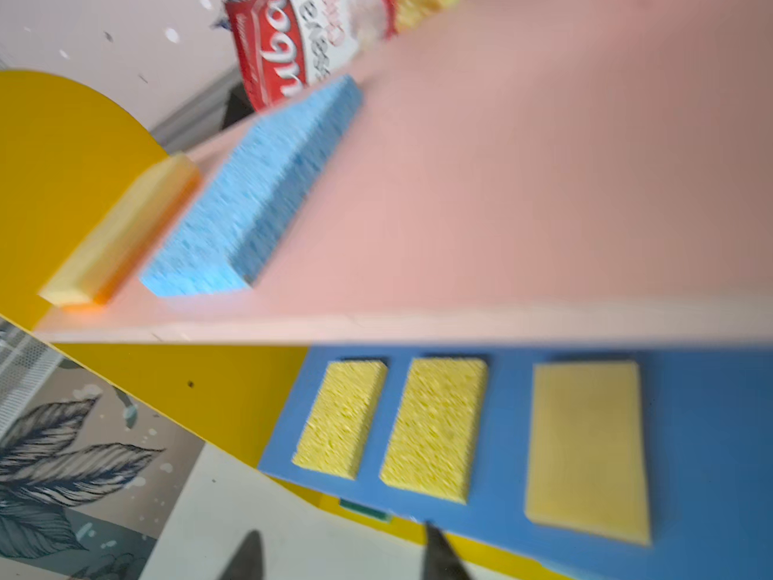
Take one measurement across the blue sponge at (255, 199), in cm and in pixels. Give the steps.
Physical span ≈ 13.0 cm
Edges: (183, 294), (349, 76)
Span in the image = √((349 − 183)² + (294 − 76)²) = 274 px
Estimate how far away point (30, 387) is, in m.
0.549
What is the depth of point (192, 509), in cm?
70.6
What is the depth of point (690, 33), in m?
0.102
